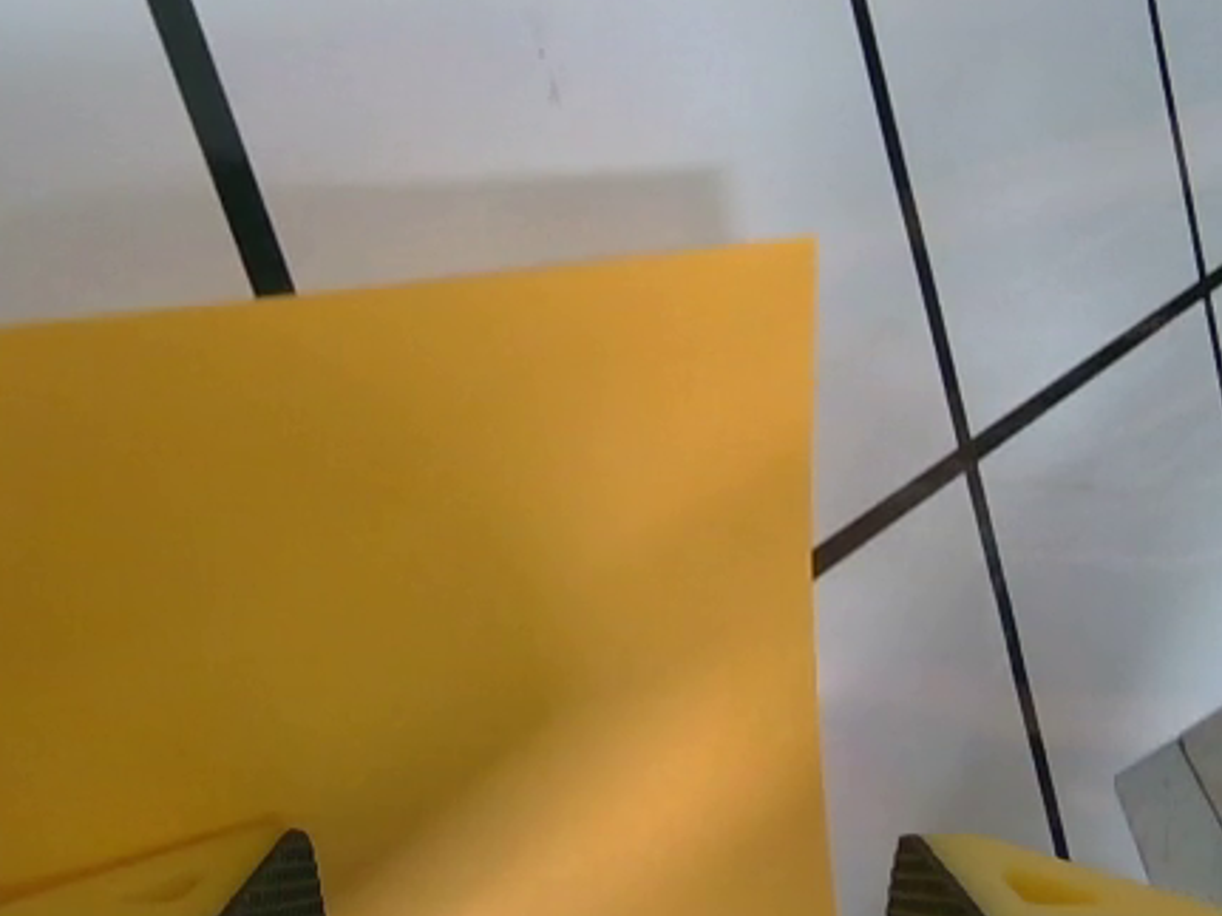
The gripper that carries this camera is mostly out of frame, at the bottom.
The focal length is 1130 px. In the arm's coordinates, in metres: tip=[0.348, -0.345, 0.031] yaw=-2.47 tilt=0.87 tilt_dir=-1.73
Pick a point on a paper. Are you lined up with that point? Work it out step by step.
Paper: pixel (367, 528)
Spot straight below the gripper: (461, 840)
Gap right in the image ≈ -0.012 m
Gap up in the image ≈ 0.030 m
Image right, in the arm's axes = (cos(yaw), sin(yaw)) = (cos(-2.47), sin(-2.47)) = (-0.783, -0.622)
Image up, in the arm's axes = (-sin(yaw), cos(yaw)) = (0.622, -0.783)
Move = gap right * image right + gap up * image up = -0.012 * (-0.783, -0.622) + 0.030 * (0.622, -0.783) = (0.028, -0.016) m
New position = tip + move = (0.348, -0.345) + (0.028, -0.016) = (0.376, -0.361) m
Distance to move = sqrt(0.028^2 + (-0.016)^2) = 0.032 m
Lined up (within 0.02 m)? 0.032 >= 0.02, so no
